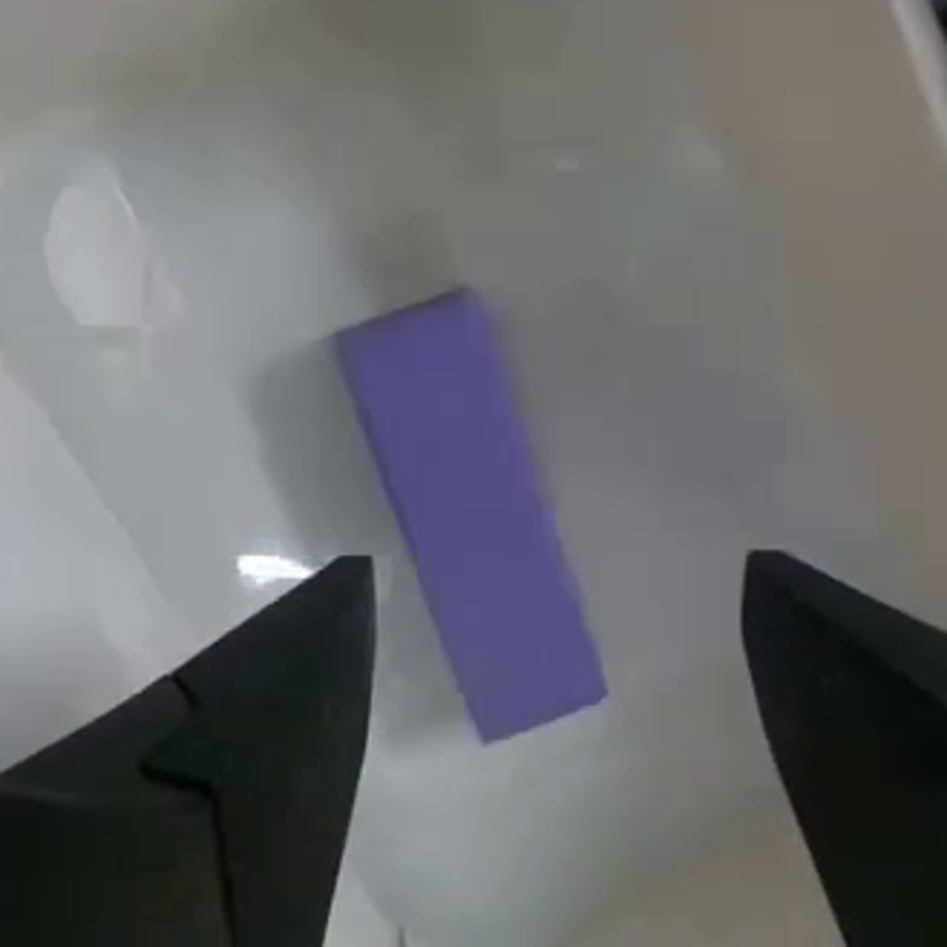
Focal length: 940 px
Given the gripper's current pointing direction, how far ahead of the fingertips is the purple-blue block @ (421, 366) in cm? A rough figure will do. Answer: 5 centimetres
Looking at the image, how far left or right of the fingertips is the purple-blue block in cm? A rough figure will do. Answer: 2 centimetres to the left
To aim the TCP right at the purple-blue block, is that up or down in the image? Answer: up
